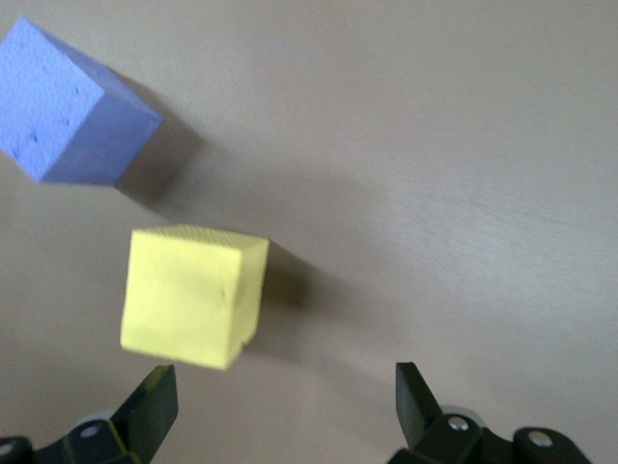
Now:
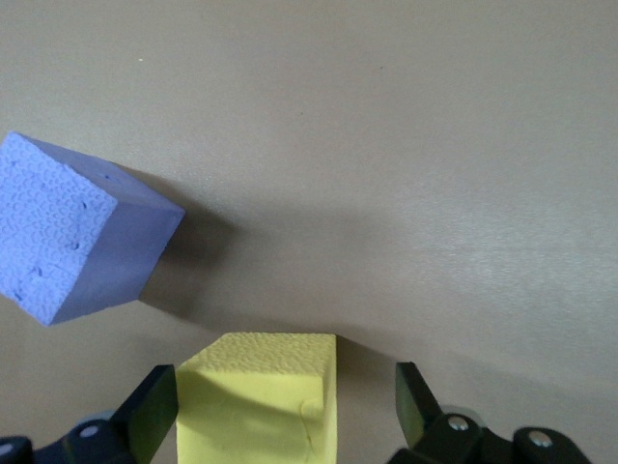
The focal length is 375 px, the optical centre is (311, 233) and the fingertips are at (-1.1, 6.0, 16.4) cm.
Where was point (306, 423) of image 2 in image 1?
[224, 283]
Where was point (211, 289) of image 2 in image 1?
[176, 189]
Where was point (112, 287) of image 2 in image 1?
[93, 166]
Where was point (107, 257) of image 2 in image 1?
[92, 138]
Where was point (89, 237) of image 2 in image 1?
[78, 116]
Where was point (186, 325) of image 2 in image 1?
[151, 214]
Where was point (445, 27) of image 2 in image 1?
out of view
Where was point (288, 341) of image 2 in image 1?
[227, 234]
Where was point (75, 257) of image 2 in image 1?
[65, 131]
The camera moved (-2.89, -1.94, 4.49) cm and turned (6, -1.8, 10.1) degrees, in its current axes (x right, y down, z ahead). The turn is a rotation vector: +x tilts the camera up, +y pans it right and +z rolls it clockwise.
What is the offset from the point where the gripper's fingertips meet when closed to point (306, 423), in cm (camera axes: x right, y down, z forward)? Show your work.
In image 1: (224, 283)
Lens distortion: small
Without the rotation = (224, 283) rotated by (-6, 1.8, -10.1) degrees = (248, 337)
Parallax in y = 337 - 423 = -86 px
Pixels from centre = 337 - 233 = 104 px
Depth = (focal length * move down - pixels from centre * move ahead) / parallax = (375 * (-1.94) - 104 * 4.49) / (-86) = (-727.5 - 466.96) / (-86) = -1194.46 / (-86) = 13.9 cm
Right of the camera = (x - centre x) * depth / focal length = (306 - 311) * 13.9 / 375 = -0.2 cm
Down from the camera = (y - centre y) * depth / focal length = (423 - 233) * 13.9 / 375 = 7.0 cm
Offset = (right, down, depth) - fingertips = (-0.2, 7.0, 13.9) - (-1.1, 6.0, 16.4) = (0.9, 1.0, -2.5) cm
If I closed now, would that point be between the fingertips? maybe
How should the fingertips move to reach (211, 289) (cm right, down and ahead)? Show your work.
In image 1: (176, 189)
Lens distortion: small
Without the rotation = (176, 189) rotated by (-6, 1.8, -10.1) degrees = (187, 251)
Parallax in y = 251 - 289 = -38 px
Pixels from centre = 251 - 233 = 18 px
Depth = (focal length * move down - pixels from centre * move ahead) / parallax = (375 * (-1.94) - 18 * 4.49) / (-38) = (-727.5 - 80.82) / (-38) = -808.32 / (-38) = 21.3 cm
Right of the camera = (x - centre x) * depth / focal length = (211 - 311) * 21.3 / 375 = -5.7 cm
Down from the camera = (y - centre y) * depth / focal length = (289 - 233) * 21.3 / 375 = 3.2 cm
Offset = (right, down, depth) - fingertips = (-5.7, 3.2, 21.3) - (-1.1, 6.0, 16.4) = (-4.6, -2.8, 4.9) cm
If I closed now, would that point be between the fingertips? no
